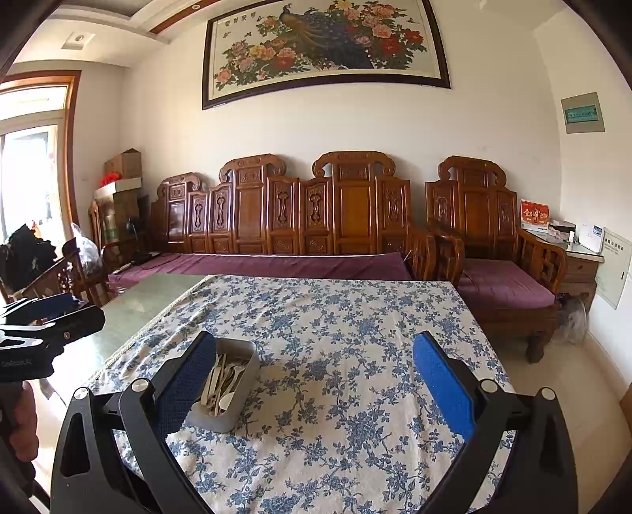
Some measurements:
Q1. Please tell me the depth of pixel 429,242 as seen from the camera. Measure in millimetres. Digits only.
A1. 886

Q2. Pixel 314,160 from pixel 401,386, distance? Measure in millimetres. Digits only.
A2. 1443

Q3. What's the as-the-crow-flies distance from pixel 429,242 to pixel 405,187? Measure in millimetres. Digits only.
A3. 635

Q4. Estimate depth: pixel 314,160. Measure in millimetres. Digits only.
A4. 1500

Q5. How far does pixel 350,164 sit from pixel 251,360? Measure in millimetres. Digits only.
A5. 1322

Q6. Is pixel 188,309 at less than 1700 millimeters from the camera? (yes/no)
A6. yes

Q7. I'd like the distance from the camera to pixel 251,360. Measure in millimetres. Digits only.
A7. 448

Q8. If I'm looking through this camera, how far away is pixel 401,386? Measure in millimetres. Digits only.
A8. 416

